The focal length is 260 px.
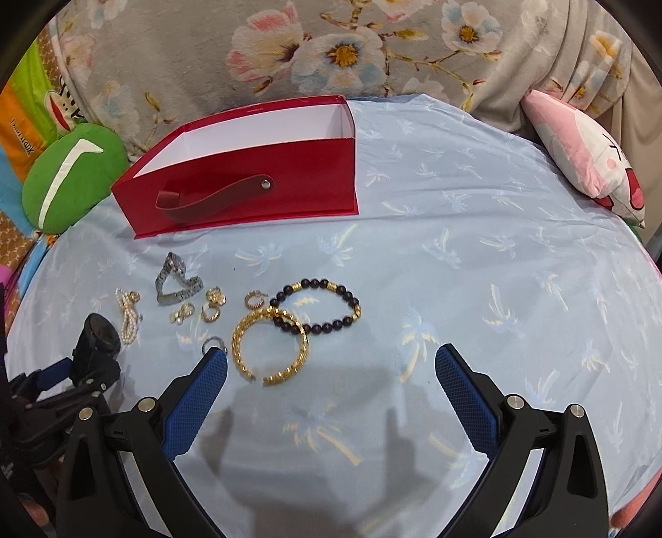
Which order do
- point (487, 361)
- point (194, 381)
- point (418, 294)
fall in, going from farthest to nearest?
point (418, 294) > point (487, 361) > point (194, 381)

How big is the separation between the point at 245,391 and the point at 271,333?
0.051 metres

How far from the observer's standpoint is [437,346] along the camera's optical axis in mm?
178

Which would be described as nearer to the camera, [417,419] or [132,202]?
[417,419]

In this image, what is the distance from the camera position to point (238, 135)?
41.6cm

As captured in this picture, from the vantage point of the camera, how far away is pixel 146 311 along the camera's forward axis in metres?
0.212

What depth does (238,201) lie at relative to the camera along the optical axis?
260 mm

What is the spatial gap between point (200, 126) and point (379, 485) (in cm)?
58.2

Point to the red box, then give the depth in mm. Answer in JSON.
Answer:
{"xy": [248, 174], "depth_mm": 244}

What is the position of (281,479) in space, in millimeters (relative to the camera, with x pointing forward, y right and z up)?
(123, -32, -126)

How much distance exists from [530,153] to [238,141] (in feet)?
2.127

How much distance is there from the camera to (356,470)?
0.413 ft

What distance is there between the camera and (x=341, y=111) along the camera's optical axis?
0.388 meters

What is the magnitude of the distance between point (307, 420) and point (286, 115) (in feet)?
1.527

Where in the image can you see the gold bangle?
(271, 346)

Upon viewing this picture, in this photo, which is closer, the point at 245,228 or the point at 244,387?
the point at 244,387

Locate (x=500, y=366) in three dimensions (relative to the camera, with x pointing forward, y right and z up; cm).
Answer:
(16.0, 13.1, -6.9)

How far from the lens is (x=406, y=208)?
0.952ft

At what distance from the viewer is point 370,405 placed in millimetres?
154
